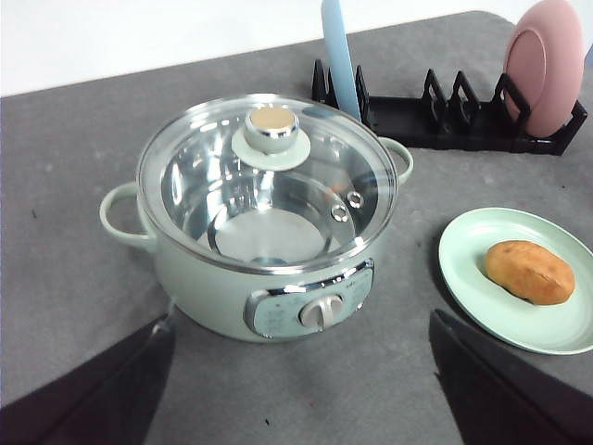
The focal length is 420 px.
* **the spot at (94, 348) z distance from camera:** 42 cm
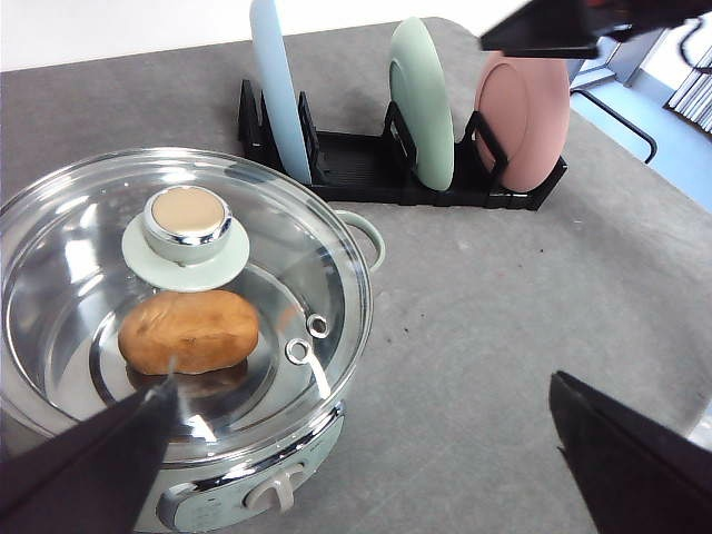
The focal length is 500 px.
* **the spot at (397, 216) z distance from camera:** 64 cm
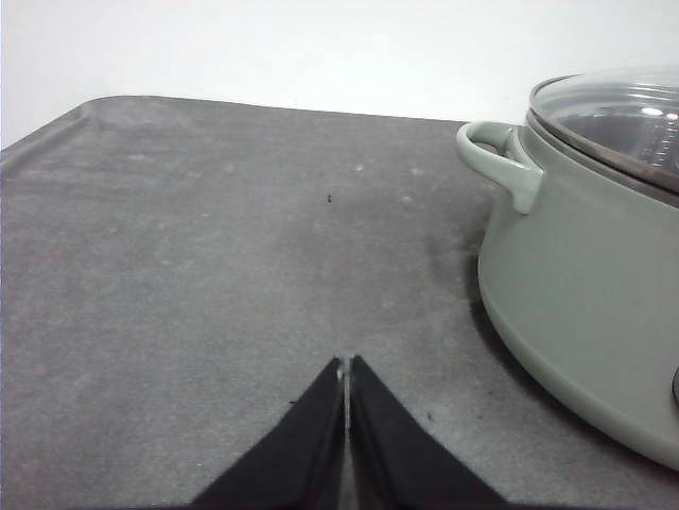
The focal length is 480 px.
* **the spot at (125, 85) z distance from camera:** 70 cm
